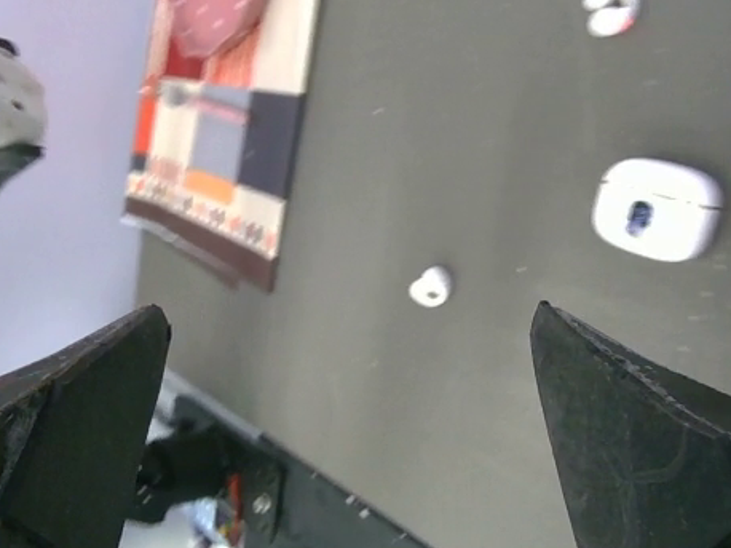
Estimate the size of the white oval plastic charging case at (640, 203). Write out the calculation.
Physical size ≈ 5.5 cm
Edge pixels: (598, 189), (715, 228)
Size in the image = √((715 − 598)² + (228 − 189)²) = 123 px
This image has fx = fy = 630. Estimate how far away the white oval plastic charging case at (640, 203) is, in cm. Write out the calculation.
Distance = focal length × physical size / size in the image = 630 × 5.5 / 123 = 28.2 cm
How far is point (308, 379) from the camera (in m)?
0.51
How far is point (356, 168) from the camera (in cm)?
47.9
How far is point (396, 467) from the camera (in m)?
0.43
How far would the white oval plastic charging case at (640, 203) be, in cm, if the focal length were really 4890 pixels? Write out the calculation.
Distance = focal length × physical size / size in the image = 4890 × 5.5 / 123 = 218.7 cm
